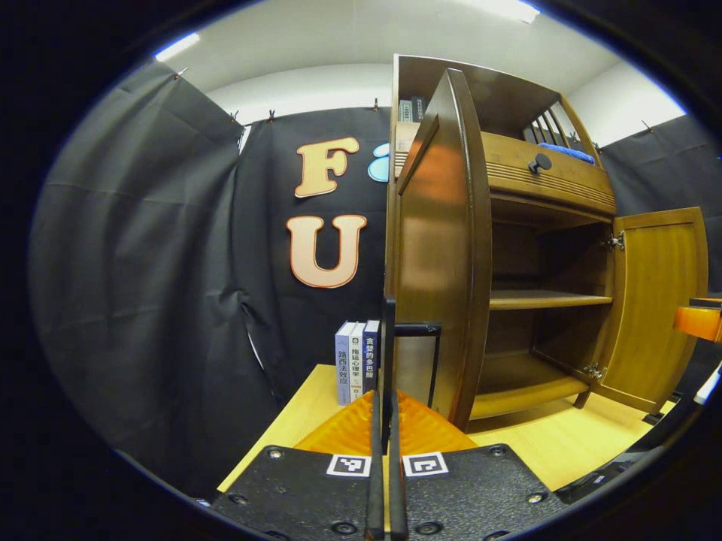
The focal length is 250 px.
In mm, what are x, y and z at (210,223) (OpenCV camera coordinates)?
(-624, -220, 841)

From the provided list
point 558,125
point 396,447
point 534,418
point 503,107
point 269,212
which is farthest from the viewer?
point 269,212

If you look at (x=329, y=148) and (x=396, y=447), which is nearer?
(x=396, y=447)

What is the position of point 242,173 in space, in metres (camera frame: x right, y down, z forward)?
(-0.577, -0.520, 0.970)

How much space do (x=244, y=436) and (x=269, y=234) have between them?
1073mm

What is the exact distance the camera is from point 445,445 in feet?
0.221

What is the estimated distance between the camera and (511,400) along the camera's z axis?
434 mm

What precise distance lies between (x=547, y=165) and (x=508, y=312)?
59.4 centimetres

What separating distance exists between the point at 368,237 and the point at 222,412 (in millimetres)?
1053

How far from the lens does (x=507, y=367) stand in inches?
24.66

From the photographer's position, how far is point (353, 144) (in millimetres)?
934

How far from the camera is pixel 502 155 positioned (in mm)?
365

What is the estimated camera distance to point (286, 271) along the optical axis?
3.232 feet

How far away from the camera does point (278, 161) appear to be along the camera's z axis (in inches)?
38.47

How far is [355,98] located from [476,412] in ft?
5.014

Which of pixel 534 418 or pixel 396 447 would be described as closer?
pixel 396 447

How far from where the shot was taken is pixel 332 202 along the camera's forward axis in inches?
36.85

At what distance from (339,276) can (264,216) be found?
0.460 meters

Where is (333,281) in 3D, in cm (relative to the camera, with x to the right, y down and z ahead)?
(-10.9, 4.9, 94.5)

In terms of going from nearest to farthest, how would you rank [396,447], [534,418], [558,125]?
[396,447] → [534,418] → [558,125]

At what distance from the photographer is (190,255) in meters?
0.741

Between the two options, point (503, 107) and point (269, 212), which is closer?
point (503, 107)

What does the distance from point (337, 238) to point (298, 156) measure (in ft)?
1.606
